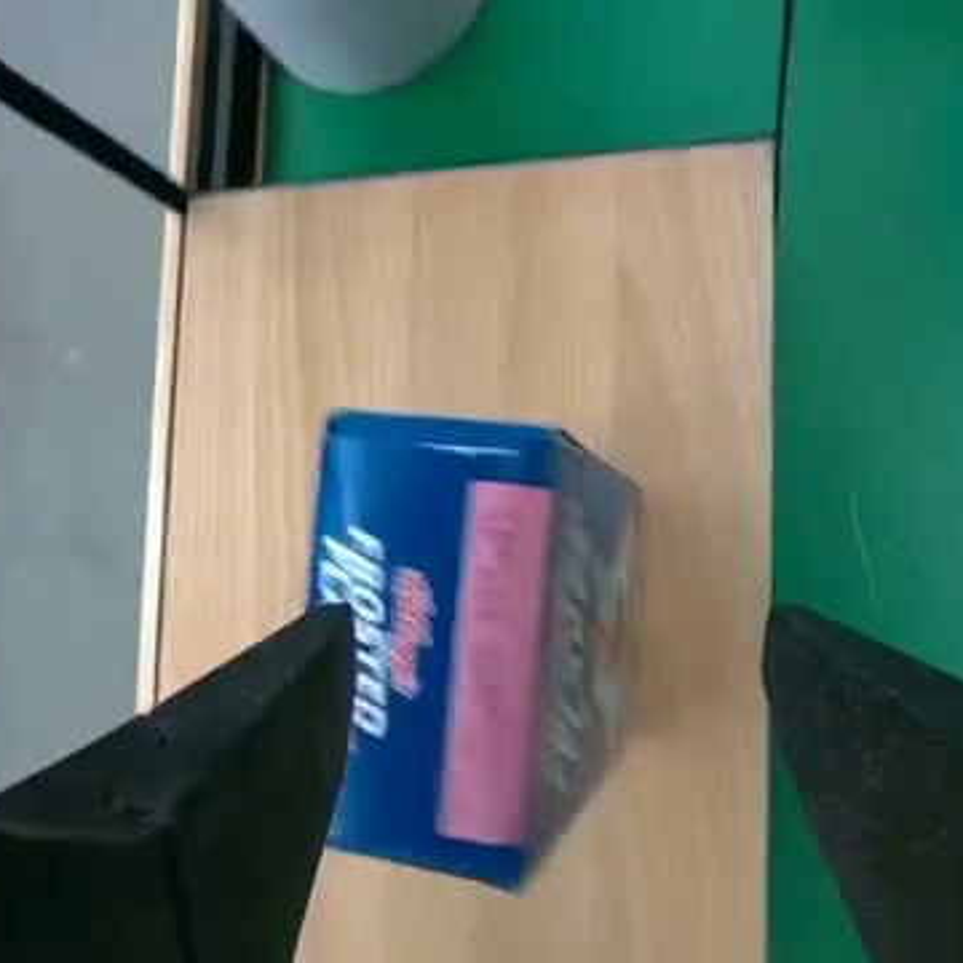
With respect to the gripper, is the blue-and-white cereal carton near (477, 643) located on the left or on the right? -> left
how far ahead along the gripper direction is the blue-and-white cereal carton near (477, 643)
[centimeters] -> 2.1
